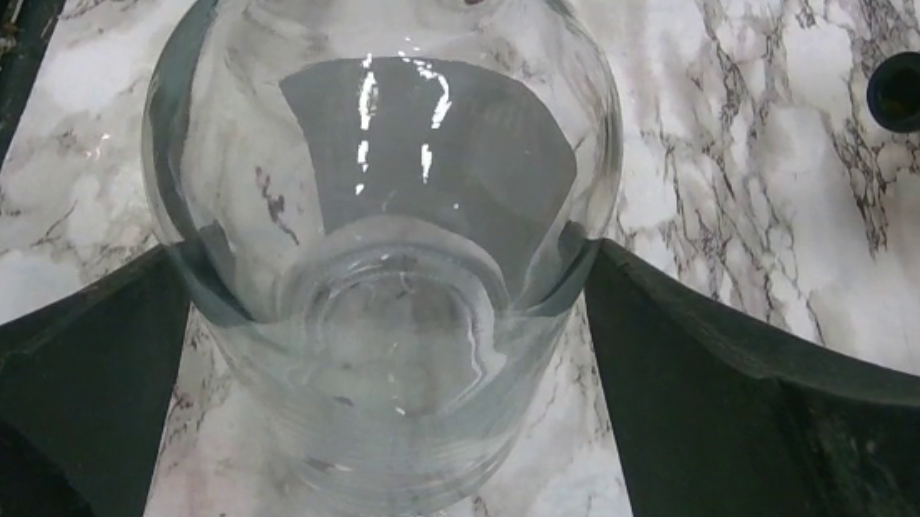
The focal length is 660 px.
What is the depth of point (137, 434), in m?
0.12
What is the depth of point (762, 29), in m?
0.34
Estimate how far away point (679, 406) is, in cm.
10.0
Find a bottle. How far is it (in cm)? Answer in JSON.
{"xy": [905, 85], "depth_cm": 23.4}
